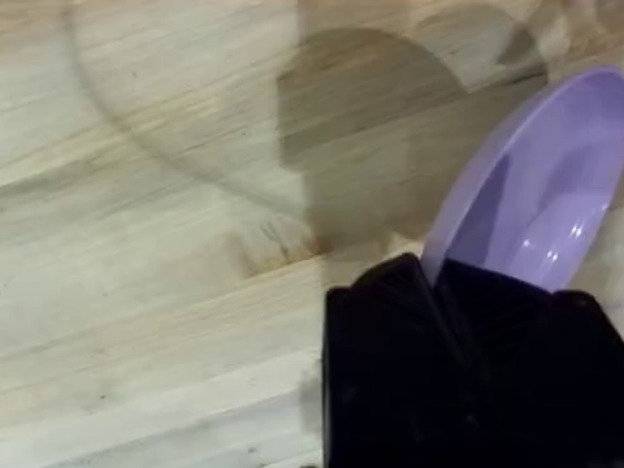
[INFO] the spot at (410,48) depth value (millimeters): 335
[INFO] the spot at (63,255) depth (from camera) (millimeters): 382
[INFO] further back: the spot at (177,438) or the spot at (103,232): spot at (177,438)
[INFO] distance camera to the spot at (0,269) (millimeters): 383
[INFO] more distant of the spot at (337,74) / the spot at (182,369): spot at (182,369)
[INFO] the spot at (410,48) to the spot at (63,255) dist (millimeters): 311
